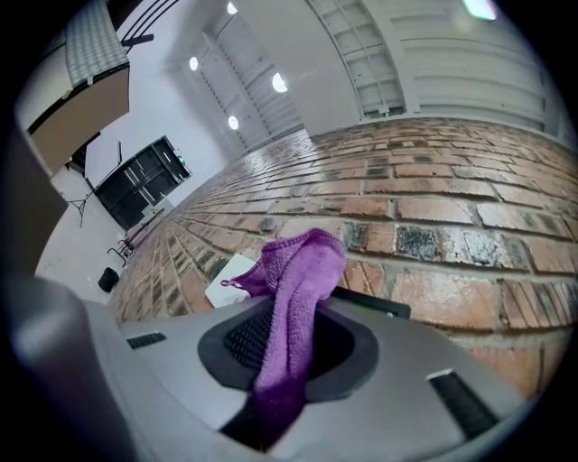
Q: please estimate depth for the spot at x=229, y=179
Answer in a sentence.
A: Along the camera's viewing axis, the spot at x=229, y=179 is 1.129m out.
Q: Taking the cloth at x=298, y=272 as the reference, how far behind it is the spot at x=254, y=148 in depth? Answer in a sentence.
A: The depth offset of the spot at x=254, y=148 relative to the cloth at x=298, y=272 is 4.655m.
Q: How far is the spot at x=219, y=232 beyond the spot at x=280, y=236 as seen from the camera? Answer in a sentence.
A: Along the optical axis, the spot at x=219, y=232 is offset behind the spot at x=280, y=236 by 0.135m.
Q: how far away is the spot at x=260, y=141 from the camera in this shot
Answer in a sentence.
A: The spot at x=260, y=141 is at a depth of 4.461m.
